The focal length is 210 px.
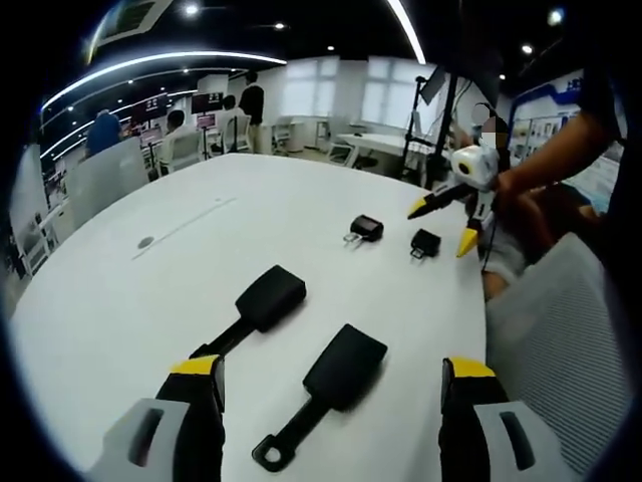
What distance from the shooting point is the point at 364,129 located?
3.303m

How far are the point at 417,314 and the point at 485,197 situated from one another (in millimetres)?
228

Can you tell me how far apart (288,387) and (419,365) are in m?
0.136

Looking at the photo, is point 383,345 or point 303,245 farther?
point 303,245

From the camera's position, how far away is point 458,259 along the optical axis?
1.127ft

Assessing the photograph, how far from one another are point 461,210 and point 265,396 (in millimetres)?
653

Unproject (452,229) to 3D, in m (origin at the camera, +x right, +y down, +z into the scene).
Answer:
(0.284, -0.063, 0.436)

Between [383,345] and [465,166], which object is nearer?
[383,345]

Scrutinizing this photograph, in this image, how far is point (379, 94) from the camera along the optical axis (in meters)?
3.010

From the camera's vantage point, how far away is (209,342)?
18.9 centimetres

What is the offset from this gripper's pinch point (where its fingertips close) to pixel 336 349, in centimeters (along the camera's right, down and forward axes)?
(0.1, 2.4, 5.9)

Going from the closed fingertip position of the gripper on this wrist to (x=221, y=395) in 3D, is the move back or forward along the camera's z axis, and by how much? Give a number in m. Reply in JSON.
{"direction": "back", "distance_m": 0.040}

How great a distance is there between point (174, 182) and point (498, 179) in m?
0.950

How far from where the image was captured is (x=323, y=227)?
0.387 metres

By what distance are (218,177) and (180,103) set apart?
17.964ft

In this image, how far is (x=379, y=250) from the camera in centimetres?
34.3

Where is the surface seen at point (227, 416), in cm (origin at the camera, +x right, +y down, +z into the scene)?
(-9.3, 14.3, 13.3)

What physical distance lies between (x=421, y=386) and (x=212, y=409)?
19.0 cm

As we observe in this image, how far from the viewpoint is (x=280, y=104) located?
3699mm

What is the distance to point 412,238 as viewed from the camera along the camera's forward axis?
35.4 cm

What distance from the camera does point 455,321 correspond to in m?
0.235

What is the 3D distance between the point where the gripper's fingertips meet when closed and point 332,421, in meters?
0.089

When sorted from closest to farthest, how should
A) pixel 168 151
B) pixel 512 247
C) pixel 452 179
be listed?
pixel 452 179
pixel 512 247
pixel 168 151

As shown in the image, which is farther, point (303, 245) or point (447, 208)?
point (447, 208)

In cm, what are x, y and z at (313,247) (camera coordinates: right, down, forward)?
(-2.8, -1.4, 33.5)

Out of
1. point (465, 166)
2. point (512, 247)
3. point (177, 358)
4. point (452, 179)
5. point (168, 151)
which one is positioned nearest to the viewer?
point (177, 358)

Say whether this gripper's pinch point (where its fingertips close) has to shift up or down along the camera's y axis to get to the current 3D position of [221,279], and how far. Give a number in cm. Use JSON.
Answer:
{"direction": "up", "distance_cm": 2.7}
